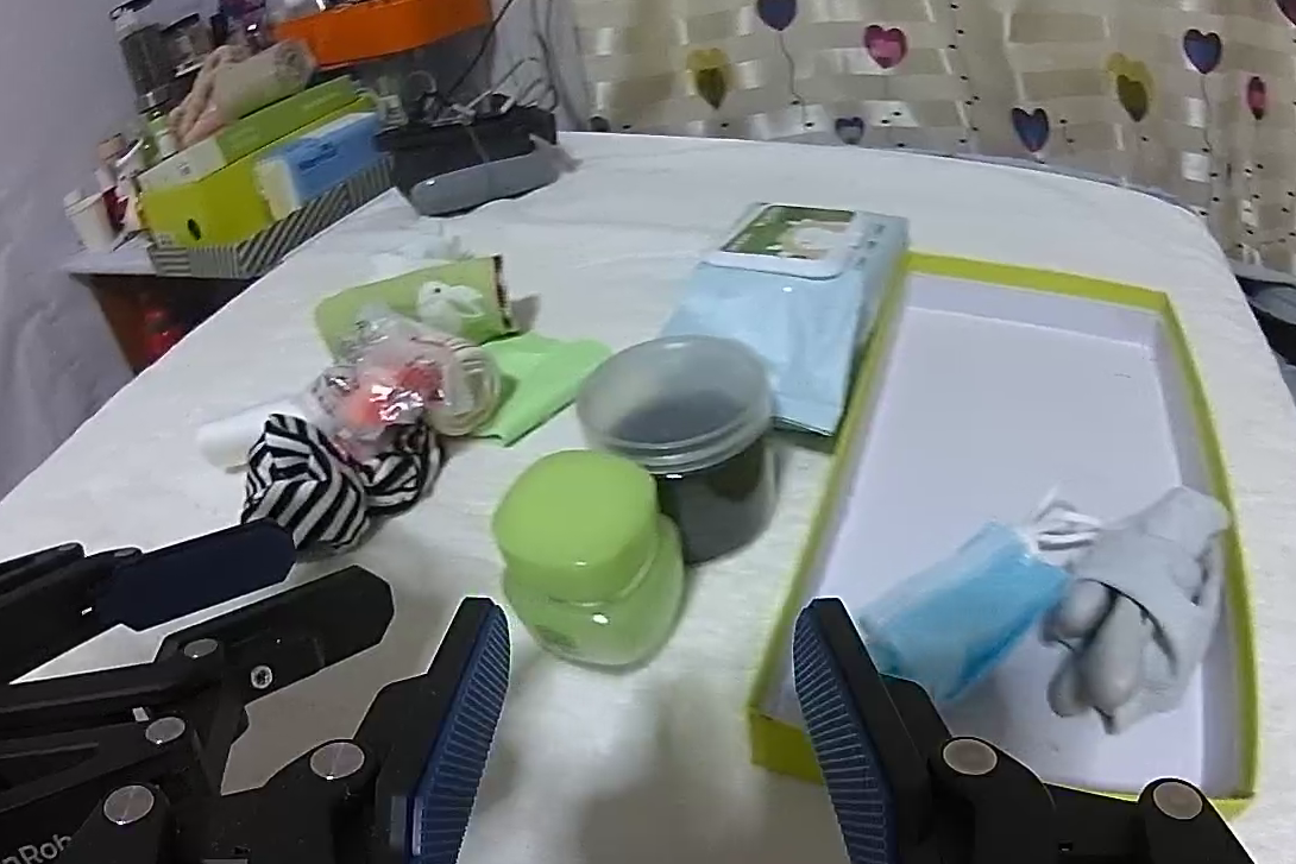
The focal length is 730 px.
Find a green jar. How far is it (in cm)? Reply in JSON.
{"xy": [592, 561], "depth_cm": 20.5}
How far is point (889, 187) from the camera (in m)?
0.524
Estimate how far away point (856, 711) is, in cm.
8.8
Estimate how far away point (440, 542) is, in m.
0.299
